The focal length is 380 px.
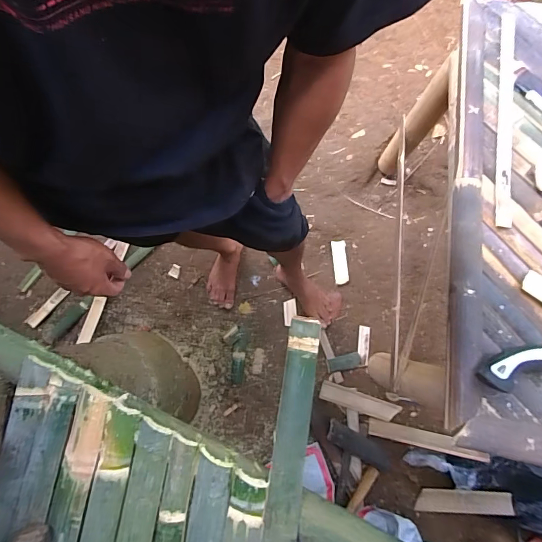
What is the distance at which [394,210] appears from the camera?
130.5 cm

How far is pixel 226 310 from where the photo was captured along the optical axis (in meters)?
1.22

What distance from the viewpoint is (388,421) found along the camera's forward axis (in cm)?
115.8

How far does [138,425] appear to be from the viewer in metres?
0.49

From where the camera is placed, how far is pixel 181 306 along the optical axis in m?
1.21

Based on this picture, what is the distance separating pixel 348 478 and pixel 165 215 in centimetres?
95.8

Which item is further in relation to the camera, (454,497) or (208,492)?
(454,497)

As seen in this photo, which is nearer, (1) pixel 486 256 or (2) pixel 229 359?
(1) pixel 486 256

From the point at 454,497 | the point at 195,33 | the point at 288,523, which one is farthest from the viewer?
the point at 454,497

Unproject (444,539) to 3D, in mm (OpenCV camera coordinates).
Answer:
(453, 690, 1104)

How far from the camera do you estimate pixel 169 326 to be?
1.20 metres

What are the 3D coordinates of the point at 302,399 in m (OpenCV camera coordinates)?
(0.037, 0.148, 0.477)

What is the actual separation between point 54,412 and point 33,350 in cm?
9.0

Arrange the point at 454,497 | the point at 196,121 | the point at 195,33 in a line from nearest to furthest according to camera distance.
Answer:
the point at 195,33
the point at 196,121
the point at 454,497

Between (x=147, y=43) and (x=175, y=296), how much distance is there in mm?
1028

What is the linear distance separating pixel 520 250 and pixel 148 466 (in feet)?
1.99

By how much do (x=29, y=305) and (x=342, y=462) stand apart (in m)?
1.04

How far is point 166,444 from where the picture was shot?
47.9 centimetres

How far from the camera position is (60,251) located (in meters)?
0.43

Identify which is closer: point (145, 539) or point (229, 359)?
point (145, 539)

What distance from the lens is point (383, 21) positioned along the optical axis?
32.1 centimetres

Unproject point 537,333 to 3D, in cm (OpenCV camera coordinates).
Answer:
(39.5, 8.7, 58.5)

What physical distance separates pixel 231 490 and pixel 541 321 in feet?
1.62
